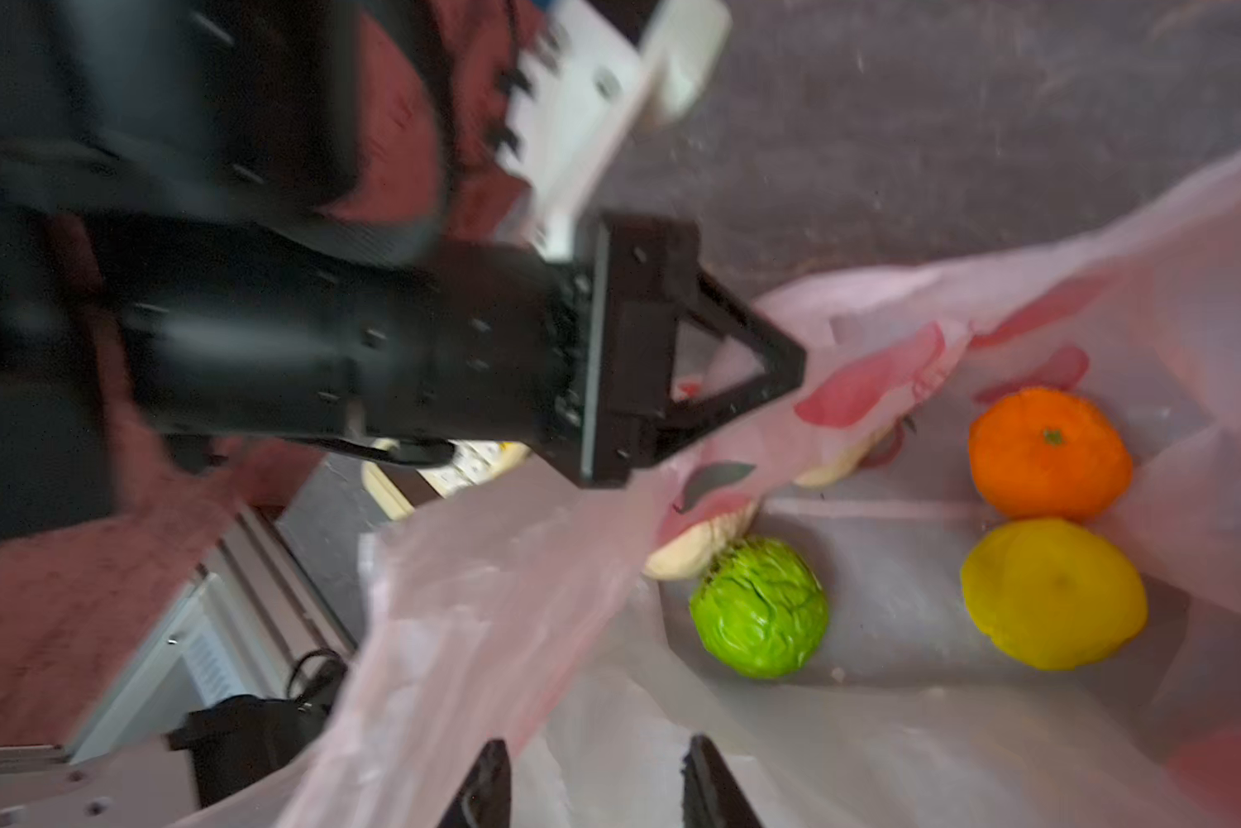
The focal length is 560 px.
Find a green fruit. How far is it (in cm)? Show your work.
Position in the image: (761, 608)
Opposite edges: (727, 664), (797, 554)
Apparent size = sqrt((797 - 727)^2 + (664 - 554)^2) = 130 px
Physical size: about 6.8 cm
Distance from the camera = focal length * physical size / apparent size = 560 * 6.8 / 130 = 29.3 cm
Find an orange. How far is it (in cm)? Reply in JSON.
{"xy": [1047, 453], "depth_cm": 27.8}
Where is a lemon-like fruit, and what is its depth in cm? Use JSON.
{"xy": [1053, 591], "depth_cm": 25.1}
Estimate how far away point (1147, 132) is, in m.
0.354
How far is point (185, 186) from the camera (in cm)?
10.5
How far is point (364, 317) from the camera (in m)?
0.137
